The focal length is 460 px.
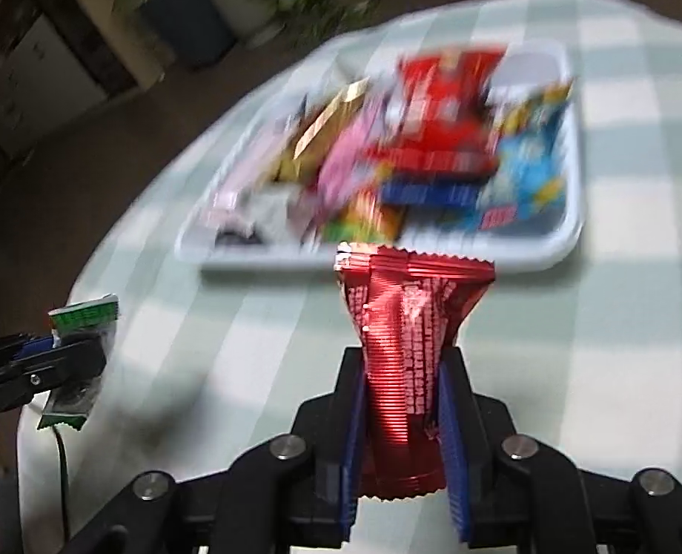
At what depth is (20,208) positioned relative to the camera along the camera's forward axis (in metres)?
2.925

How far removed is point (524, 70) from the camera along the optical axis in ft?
0.978

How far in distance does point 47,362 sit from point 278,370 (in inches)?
5.24

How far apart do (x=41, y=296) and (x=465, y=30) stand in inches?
80.93

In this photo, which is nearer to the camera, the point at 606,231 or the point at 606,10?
the point at 606,231

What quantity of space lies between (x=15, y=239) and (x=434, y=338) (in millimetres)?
3356

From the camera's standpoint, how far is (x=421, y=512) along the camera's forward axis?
0.594 ft

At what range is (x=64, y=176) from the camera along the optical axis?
8.501 ft

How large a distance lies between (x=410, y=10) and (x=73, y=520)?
1.868m

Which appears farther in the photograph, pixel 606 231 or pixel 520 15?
pixel 520 15

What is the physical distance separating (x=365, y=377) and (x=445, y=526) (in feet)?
0.373

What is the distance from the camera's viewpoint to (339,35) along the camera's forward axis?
1.680m

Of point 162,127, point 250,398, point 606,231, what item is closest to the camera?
point 606,231

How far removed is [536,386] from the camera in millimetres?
187

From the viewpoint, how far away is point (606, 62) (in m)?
0.279

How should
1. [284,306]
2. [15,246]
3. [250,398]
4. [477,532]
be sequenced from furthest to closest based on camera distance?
[15,246]
[284,306]
[250,398]
[477,532]

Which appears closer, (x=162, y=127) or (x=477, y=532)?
(x=477, y=532)

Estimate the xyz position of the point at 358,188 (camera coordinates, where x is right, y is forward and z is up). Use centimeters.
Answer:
(1.0, 27.2, 5.3)

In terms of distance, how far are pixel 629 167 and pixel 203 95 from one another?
215.9 centimetres

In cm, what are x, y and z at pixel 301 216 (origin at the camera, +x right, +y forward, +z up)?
(-2.6, 29.4, 3.9)

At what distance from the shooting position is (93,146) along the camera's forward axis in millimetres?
2598

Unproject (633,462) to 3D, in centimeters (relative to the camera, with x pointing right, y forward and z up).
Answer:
(11.6, 14.6, -7.9)

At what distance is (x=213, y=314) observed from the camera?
1.045 ft
